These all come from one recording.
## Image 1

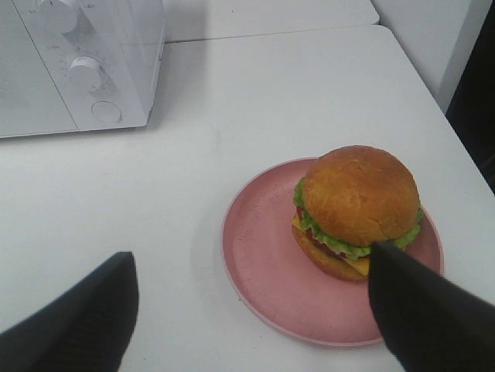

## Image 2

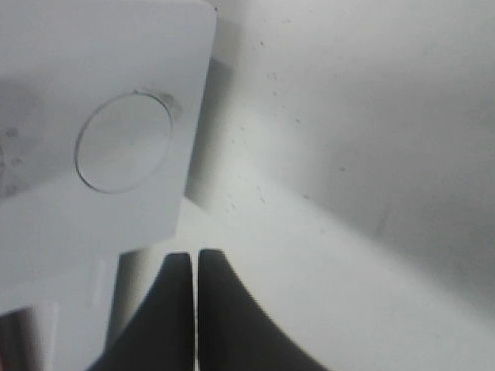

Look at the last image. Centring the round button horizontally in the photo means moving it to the right.
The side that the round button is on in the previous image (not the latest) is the left.
